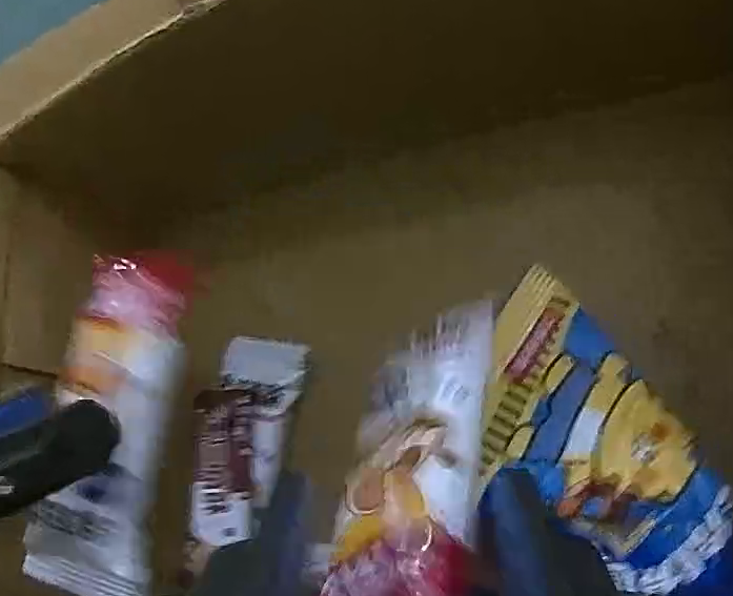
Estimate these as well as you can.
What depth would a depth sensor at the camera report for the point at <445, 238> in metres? 0.225 meters
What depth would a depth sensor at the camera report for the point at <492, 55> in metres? 0.183 meters
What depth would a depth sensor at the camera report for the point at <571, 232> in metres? 0.202 meters
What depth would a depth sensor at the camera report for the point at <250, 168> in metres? 0.247 meters
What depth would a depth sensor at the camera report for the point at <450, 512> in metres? 0.109 meters
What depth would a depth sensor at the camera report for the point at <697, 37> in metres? 0.164 meters
